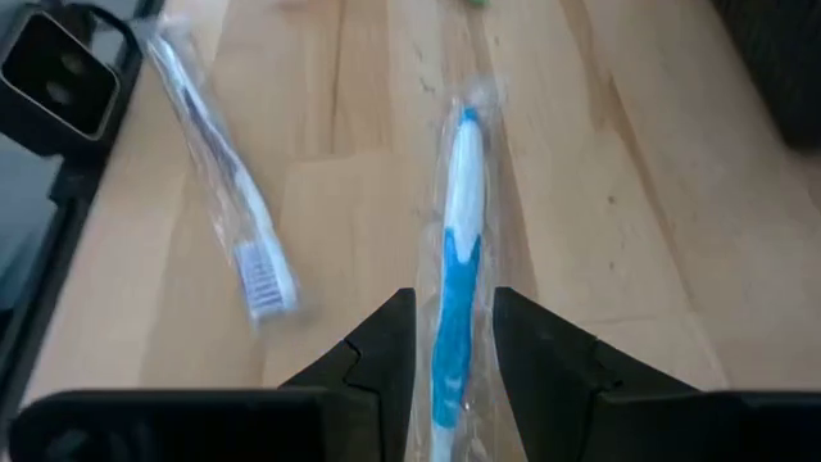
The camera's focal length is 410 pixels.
- the purple-accented brush @ 263,273 left-right relation to gripper: Left.
- distance camera to the purple-accented brush @ 263,273: 14 cm.
